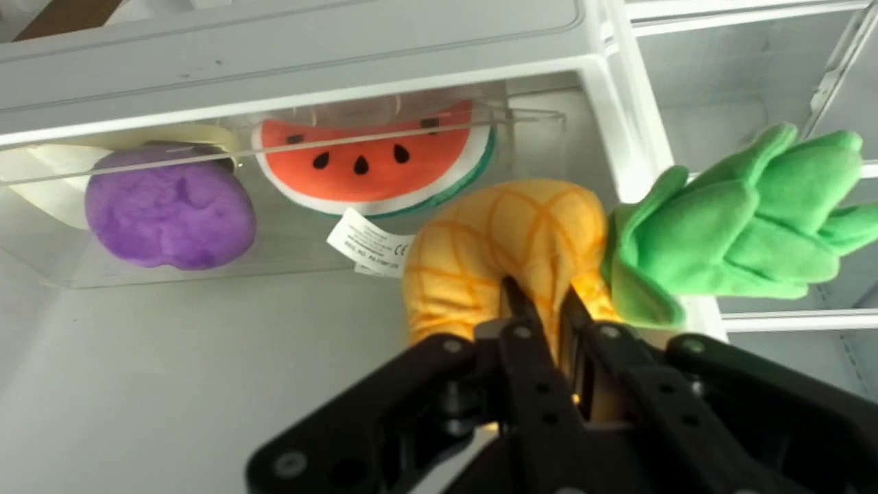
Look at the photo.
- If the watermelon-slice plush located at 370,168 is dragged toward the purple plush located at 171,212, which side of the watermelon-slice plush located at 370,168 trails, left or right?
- right
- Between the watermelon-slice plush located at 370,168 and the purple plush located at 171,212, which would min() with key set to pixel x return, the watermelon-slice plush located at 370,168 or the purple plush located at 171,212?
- the purple plush
